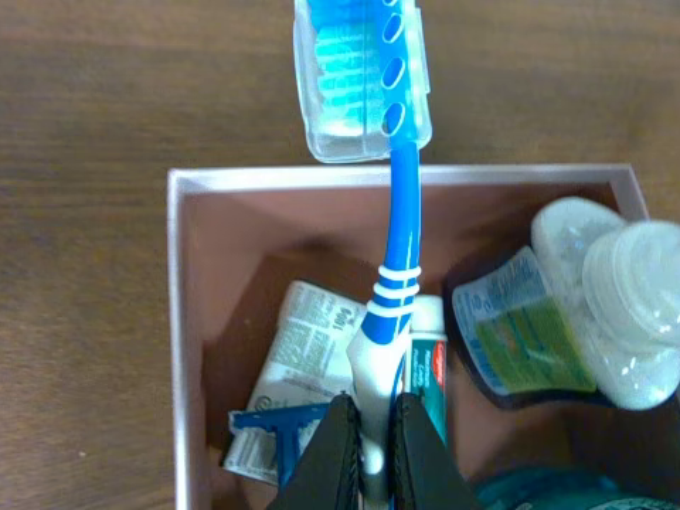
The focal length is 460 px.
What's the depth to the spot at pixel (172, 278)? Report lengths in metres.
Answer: 0.144 m
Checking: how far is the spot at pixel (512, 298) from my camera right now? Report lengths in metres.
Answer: 0.188 m
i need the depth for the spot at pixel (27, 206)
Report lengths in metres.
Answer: 0.235 m
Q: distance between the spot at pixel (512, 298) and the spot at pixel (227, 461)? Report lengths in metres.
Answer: 0.133 m
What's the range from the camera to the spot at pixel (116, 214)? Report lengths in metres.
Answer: 0.242 m
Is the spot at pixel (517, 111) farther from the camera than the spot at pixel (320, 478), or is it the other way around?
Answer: The spot at pixel (517, 111)
